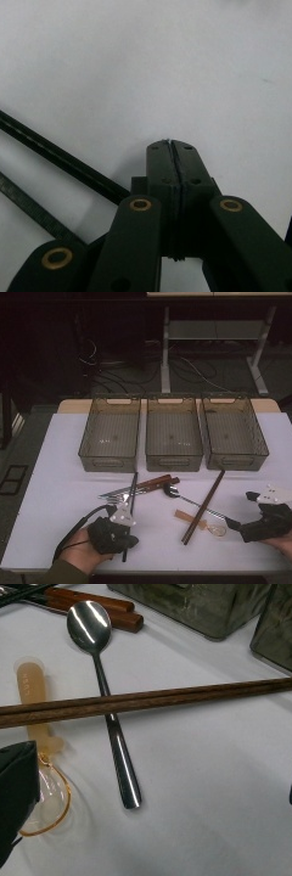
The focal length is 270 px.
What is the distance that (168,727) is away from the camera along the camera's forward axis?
165 mm

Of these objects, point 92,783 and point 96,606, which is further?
point 96,606

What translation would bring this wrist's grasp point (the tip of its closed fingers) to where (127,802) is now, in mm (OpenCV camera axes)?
(-15, 30, 22)

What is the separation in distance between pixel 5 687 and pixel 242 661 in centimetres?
17.8

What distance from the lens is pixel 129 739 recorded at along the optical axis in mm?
161

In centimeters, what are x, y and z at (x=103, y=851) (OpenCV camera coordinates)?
(-2.0, 5.7, 12.3)

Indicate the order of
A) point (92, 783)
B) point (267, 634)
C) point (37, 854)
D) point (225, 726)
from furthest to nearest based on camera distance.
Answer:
point (267, 634) → point (225, 726) → point (92, 783) → point (37, 854)

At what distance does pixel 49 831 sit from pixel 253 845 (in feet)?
0.322

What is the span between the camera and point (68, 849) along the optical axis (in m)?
0.124

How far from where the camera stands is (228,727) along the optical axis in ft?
0.540

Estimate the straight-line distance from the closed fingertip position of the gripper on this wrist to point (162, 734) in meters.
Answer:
0.050

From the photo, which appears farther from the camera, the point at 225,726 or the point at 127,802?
the point at 225,726

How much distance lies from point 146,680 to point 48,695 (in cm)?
7.1

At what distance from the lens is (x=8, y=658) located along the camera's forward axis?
21.1 cm

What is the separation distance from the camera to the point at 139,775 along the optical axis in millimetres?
146

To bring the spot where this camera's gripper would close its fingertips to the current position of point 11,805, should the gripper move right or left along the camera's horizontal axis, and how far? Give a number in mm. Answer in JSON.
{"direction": "left", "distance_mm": 39}

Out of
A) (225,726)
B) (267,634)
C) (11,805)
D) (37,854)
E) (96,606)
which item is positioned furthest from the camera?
(96,606)

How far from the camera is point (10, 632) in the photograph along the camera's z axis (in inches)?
9.21

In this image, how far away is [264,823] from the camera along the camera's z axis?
0.130m

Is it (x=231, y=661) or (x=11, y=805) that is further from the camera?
(x=231, y=661)

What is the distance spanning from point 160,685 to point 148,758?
0.060m

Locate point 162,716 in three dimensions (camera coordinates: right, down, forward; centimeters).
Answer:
(1.0, -0.8, 17.0)

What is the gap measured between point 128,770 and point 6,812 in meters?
0.086

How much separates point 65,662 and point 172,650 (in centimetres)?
8.5

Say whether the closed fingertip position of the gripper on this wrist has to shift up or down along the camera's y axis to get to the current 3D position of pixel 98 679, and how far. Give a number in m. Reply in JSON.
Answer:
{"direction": "up", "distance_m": 0.043}

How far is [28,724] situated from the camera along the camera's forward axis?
150mm

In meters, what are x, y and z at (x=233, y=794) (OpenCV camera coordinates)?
(0.046, 0.033, 0.139)
